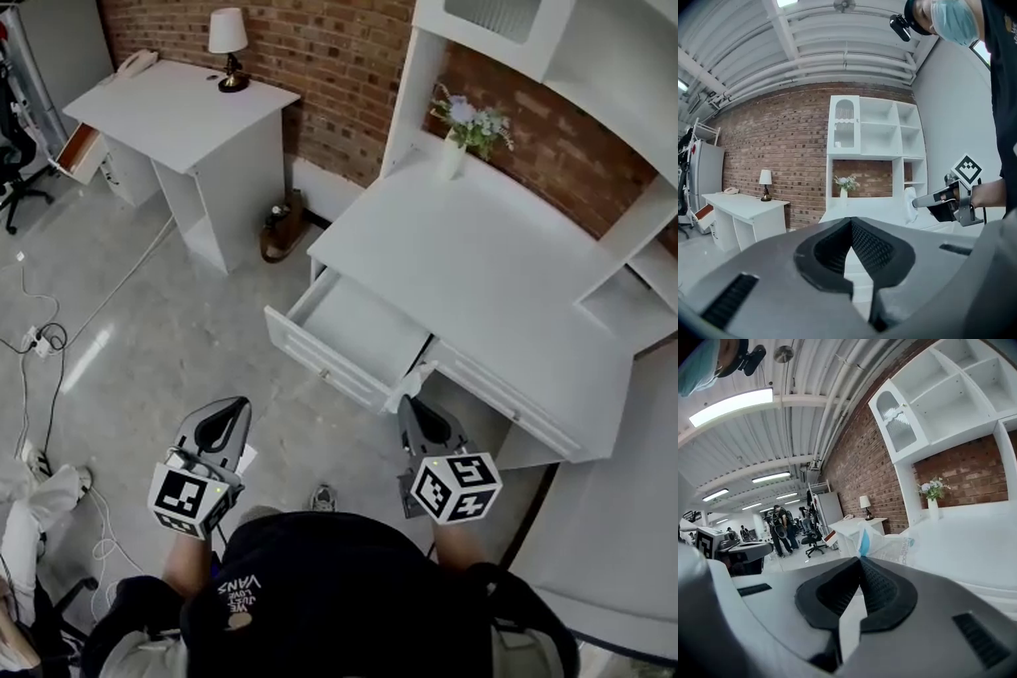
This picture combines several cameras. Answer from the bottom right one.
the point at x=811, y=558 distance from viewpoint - 2.4 m
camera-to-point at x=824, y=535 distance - 2.8 m
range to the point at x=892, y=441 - 0.6 m
